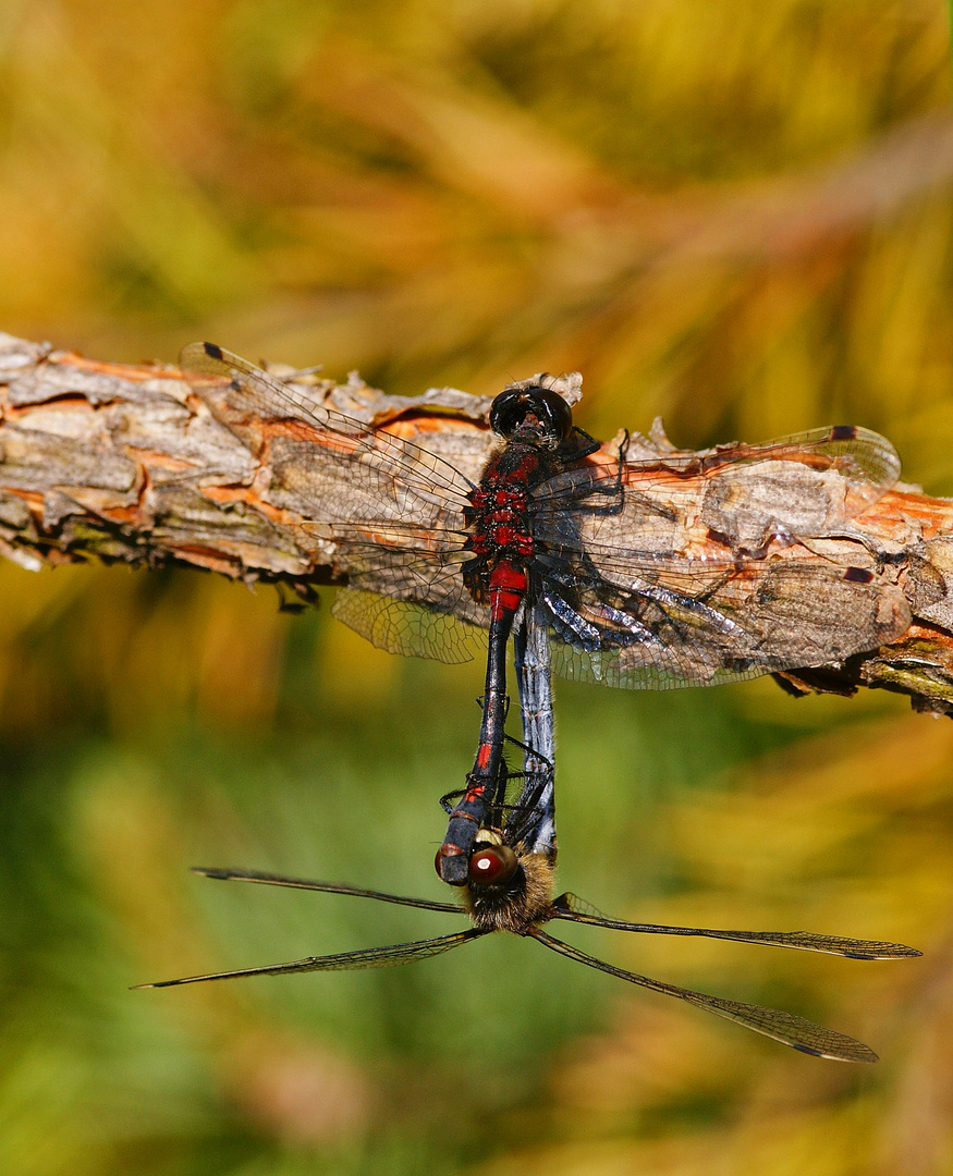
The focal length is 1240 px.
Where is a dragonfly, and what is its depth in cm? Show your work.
Pixel: (530, 906)
Edge pixels: (195, 870), (919, 953)
Span in the image = √((919 − 195)² + (953 − 870)²) = 729 px
Actual span ≈ 5.2 cm
Depth = focal length × actual span / span in the image = 1240 × 5.2 / 729 = 8.8 cm
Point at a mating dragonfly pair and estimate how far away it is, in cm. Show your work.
Pixel: (567, 608)
Edge pixels: (185, 367), (908, 950)
Span in the image = √((908 − 185)² + (950 − 367)²) = 929 px
Actual span ≈ 6.9 cm
Depth = focal length × actual span / span in the image = 1240 × 6.9 / 929 = 9.2 cm
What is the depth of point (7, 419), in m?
0.093
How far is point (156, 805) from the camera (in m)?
0.110
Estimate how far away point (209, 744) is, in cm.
11.3
